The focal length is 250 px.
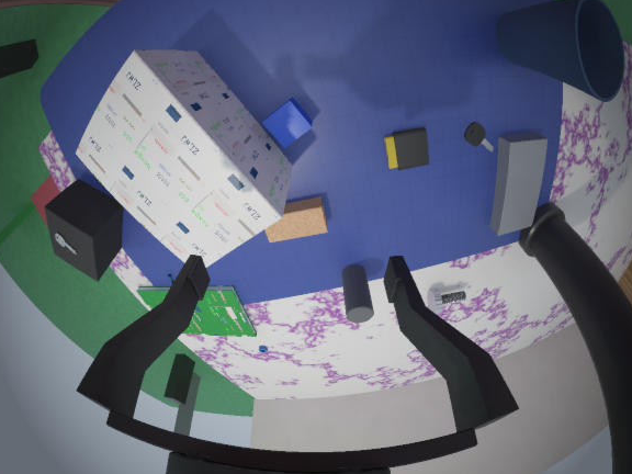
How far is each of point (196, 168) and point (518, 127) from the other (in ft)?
1.01

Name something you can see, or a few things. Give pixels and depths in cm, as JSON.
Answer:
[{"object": "plug", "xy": [407, 148], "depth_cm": 21.0}, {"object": "box", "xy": [298, 221], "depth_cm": 24.5}, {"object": "key", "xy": [476, 135], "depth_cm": 20.3}, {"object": "cylinder", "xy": [357, 294], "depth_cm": 27.1}, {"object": "cube", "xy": [288, 122], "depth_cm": 18.0}]

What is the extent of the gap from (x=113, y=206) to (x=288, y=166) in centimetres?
22.3

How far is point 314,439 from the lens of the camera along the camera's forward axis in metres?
0.56

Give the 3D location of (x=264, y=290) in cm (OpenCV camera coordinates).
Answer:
(-7.1, 7.4, 34.0)

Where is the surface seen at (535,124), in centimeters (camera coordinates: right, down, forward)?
(24.9, -13.0, 18.7)

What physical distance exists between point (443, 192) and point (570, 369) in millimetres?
868

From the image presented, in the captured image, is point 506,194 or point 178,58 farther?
point 506,194

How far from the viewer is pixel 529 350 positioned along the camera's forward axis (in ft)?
1.83

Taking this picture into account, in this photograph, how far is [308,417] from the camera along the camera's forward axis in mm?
623

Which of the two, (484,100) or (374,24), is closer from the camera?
(374,24)

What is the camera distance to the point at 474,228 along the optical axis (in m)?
0.28

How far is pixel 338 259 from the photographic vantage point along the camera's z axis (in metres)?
0.31

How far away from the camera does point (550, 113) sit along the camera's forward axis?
175 mm

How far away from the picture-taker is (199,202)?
0.15 m

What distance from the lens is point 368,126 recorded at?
20.8 centimetres

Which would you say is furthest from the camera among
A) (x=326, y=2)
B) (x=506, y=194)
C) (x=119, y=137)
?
(x=506, y=194)

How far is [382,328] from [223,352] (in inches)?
13.20
